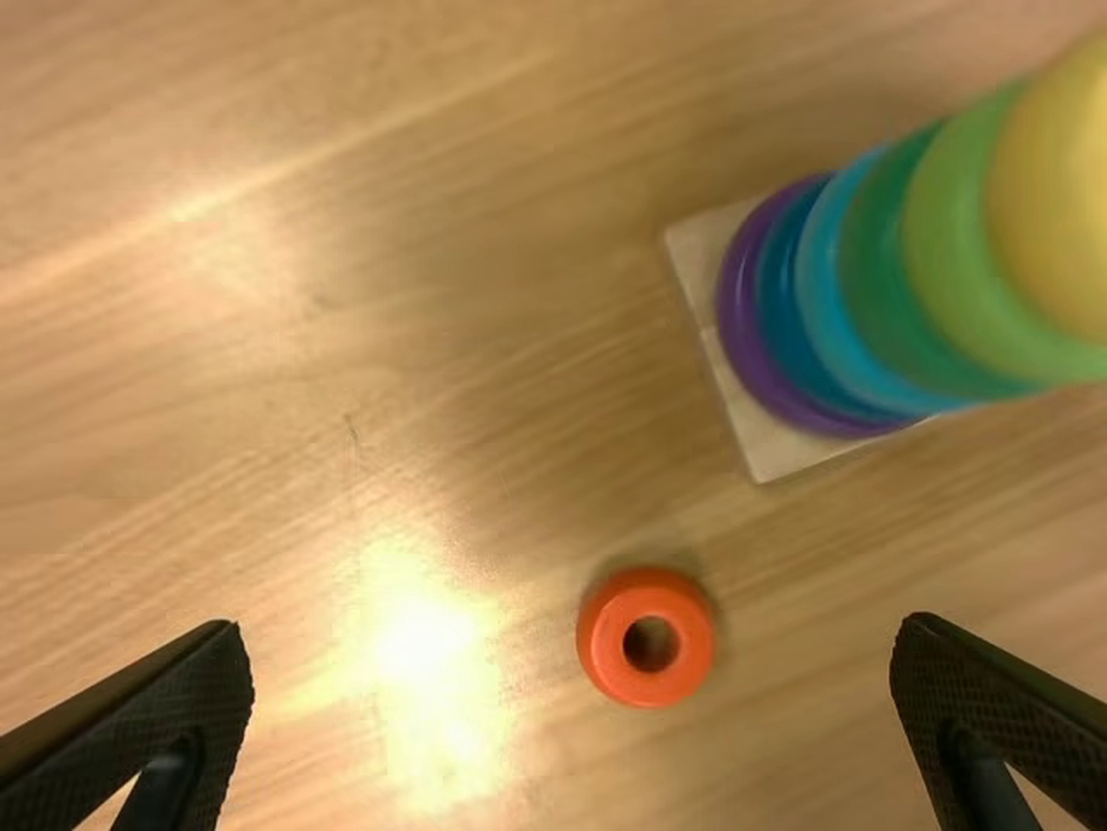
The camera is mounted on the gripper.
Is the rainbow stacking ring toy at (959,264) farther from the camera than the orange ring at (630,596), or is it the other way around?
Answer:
the orange ring
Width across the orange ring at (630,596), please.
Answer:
~4.2 centimeters
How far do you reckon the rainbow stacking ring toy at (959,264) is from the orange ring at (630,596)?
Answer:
~13.3 centimeters
